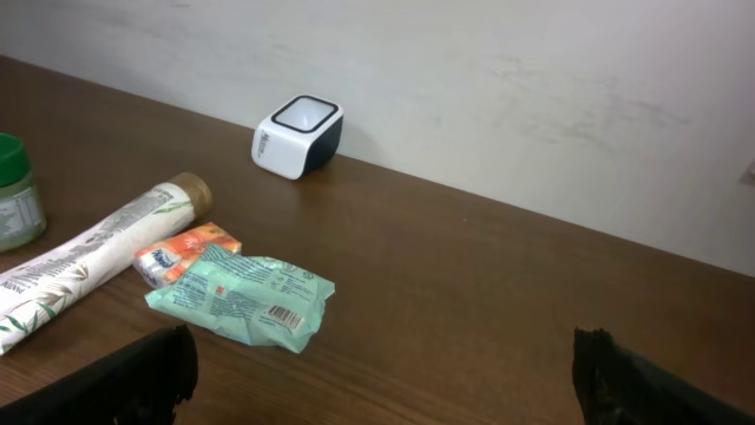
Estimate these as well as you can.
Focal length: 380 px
**To tow the cream tube at <43, 285> farther from the pale green packet at <250, 296>, which way should the robot drag it, left or right?**
Left

**With a left-right mirroring error, which side of the gripper would the cream tube at <43, 285> show up on in the camera image, right or left?**
Right

**Suppose you tipped the photo onto its side so its top edge faced right. Which of the cream tube at <43, 285> or the green-lidded jar at <21, 216> would sit nearer the right edge?**
The green-lidded jar

**If a box is put right beside the green-lidded jar at <21, 216> on its left-hand side in the picture, is it horizontally closer to the pale green packet at <250, 296> than the green-lidded jar at <21, 216> is?**
No

